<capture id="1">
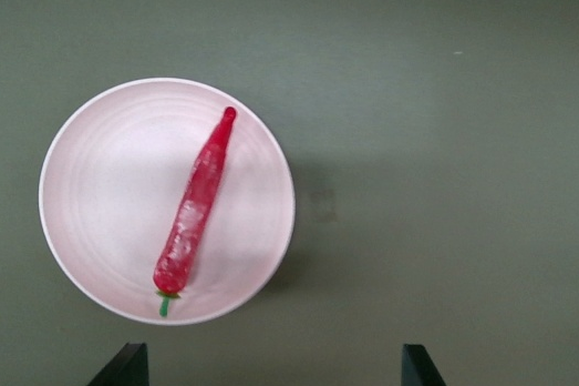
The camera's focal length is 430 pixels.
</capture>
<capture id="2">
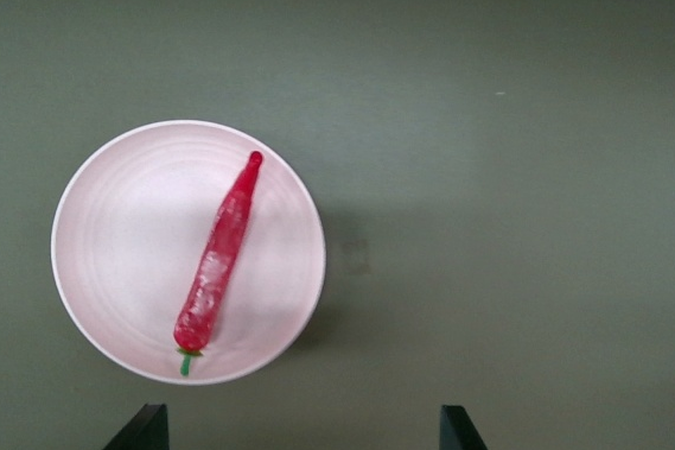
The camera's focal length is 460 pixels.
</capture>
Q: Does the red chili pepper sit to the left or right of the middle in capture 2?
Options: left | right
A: left
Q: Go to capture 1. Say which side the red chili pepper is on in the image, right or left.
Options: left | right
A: left
